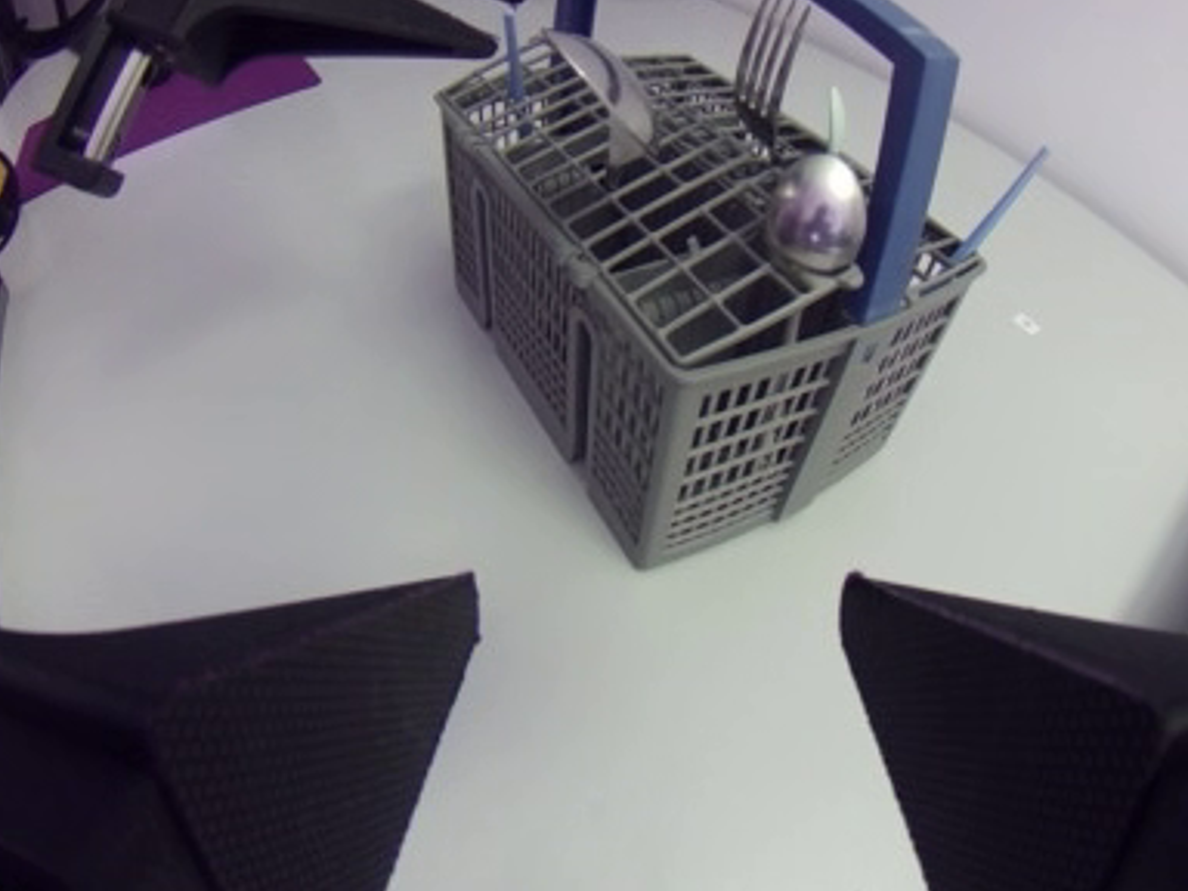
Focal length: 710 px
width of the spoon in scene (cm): 3
